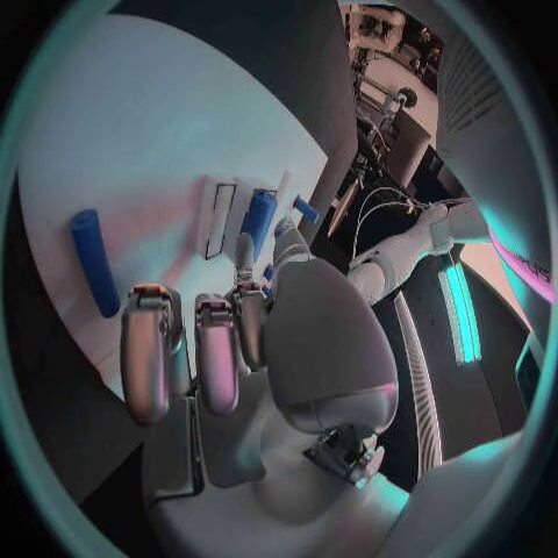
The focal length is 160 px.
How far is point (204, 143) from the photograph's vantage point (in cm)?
7.9

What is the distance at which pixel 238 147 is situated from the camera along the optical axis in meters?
0.103

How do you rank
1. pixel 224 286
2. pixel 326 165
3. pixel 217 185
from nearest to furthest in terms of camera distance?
1. pixel 217 185
2. pixel 224 286
3. pixel 326 165

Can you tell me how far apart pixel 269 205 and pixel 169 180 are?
0.268 feet

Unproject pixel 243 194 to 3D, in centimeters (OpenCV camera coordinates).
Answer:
(-2.5, -5.4, 11.7)

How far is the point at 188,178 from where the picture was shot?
84mm

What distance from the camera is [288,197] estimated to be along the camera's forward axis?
0.717ft

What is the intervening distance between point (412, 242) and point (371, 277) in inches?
6.70

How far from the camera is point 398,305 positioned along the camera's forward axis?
238.1 cm

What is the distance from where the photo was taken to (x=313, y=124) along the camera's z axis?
167mm

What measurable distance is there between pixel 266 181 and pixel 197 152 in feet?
0.296

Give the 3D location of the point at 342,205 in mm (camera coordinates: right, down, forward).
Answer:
(700, -610, 1472)

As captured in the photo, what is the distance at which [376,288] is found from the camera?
1.106 ft

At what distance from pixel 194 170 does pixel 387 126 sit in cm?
164.9

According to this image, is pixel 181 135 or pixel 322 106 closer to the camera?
pixel 181 135

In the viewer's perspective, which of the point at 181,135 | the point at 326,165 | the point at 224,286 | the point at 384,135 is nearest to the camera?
the point at 181,135

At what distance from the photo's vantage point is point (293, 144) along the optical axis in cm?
15.8

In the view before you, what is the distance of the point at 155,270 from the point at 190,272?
1.47 inches

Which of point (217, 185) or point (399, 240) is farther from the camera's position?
point (399, 240)

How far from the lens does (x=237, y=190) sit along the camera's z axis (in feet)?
0.363

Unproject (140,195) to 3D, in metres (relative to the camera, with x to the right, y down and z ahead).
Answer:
(-0.074, -0.036, 0.062)

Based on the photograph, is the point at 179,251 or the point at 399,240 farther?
the point at 399,240

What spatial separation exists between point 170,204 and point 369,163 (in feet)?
2.703
